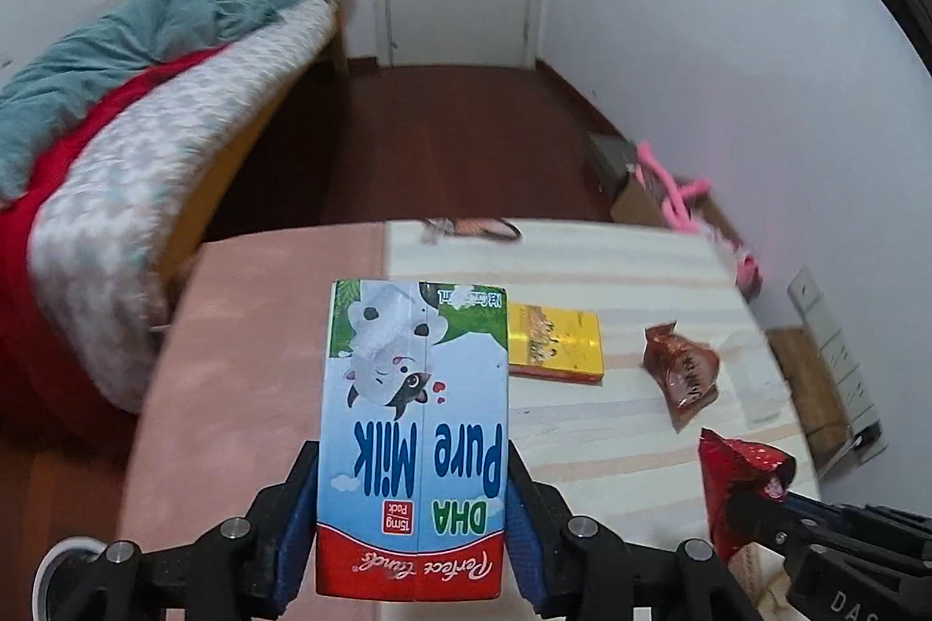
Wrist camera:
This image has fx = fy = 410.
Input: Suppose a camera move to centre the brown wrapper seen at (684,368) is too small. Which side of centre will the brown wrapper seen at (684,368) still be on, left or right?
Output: Right.
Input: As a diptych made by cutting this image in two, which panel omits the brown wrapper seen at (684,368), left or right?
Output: Left.
